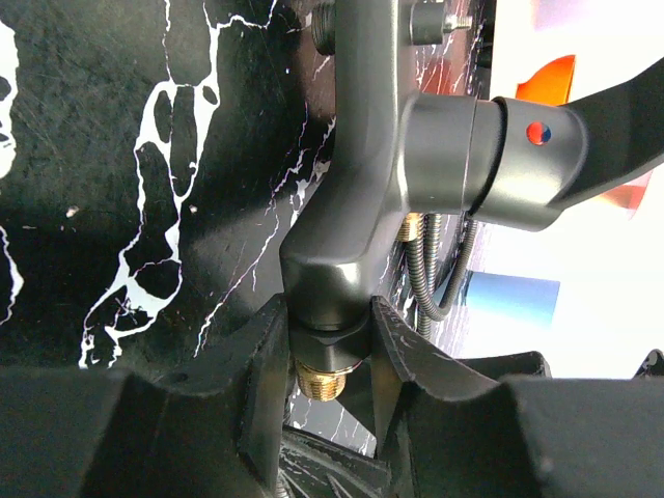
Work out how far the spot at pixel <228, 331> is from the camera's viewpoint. 164 mm
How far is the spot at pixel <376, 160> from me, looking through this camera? 144 mm
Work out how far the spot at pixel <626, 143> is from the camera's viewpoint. 133 mm
